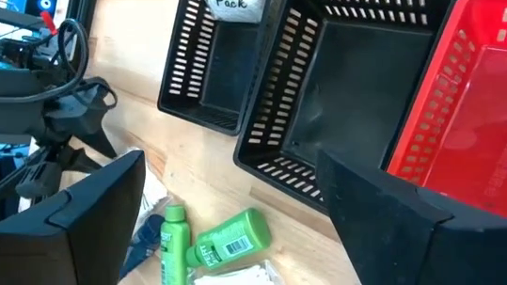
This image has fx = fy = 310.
Since the green bottle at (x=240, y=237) won't move, the black bin at (x=361, y=25) must go to the left in the image to meet it.
Considering only the image's vertical axis, the way the black bin at (x=361, y=25) lies from the green bottle is up.
